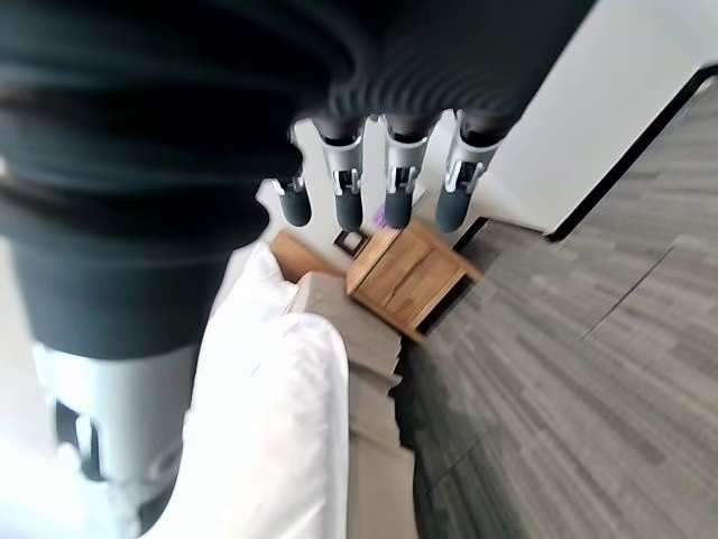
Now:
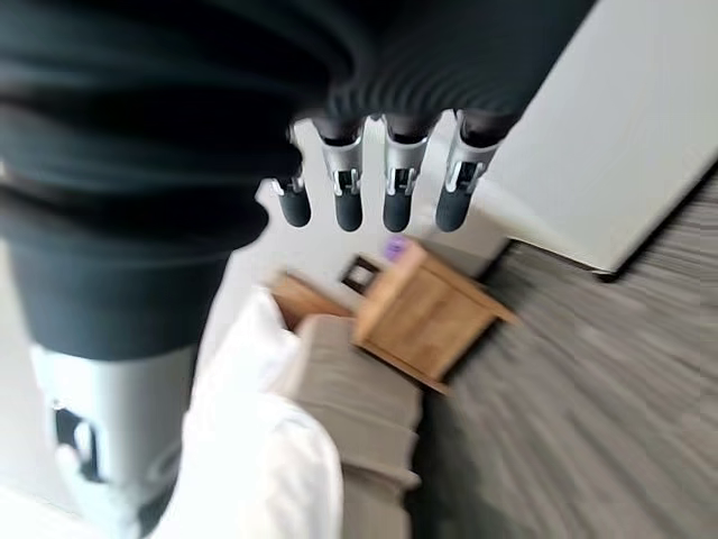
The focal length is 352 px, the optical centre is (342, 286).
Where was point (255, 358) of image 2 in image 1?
[258, 305]
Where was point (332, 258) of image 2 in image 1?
[328, 225]
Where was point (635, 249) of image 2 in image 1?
[575, 216]
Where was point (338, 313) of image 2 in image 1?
[331, 272]
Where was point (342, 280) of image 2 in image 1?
[335, 241]
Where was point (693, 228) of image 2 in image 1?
[616, 194]
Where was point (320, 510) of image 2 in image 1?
[332, 375]
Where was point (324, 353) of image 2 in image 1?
[322, 296]
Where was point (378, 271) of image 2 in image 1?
[367, 237]
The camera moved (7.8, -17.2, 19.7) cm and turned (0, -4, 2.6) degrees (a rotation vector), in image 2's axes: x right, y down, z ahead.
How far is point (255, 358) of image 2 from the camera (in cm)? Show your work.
In image 1: (258, 305)
Lens distortion: small
Without the rotation = (258, 305) rotated by (0, 4, -2.6) degrees = (285, 308)
Parallax in y = 308 - 358 = -50 px
Pixels from centre = 308 - 286 = 22 px
Depth = (focal length × move down - pixels from centre × move ahead) / parallax = (352 × (-17.2) - 22 × 19.7) / (-50) = (-6054.4 - 433.4) / (-50) = -6487.8 / (-50) = 129.8 cm
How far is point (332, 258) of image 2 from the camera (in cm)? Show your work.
In image 1: (328, 225)
Lens distortion: small
Without the rotation = (328, 225) rotated by (0, 4, -2.6) degrees = (350, 225)
Parallax in y = 225 - 258 = -33 px
Pixels from centre = 225 - 286 = -61 px
Depth = (focal length × move down - pixels from centre × move ahead) / parallax = (352 × (-17.2) - (-61) × 19.7) / (-33) = (-6054.4 - (-1201.7)) / (-33) = -4852.7 / (-33) = 147.1 cm
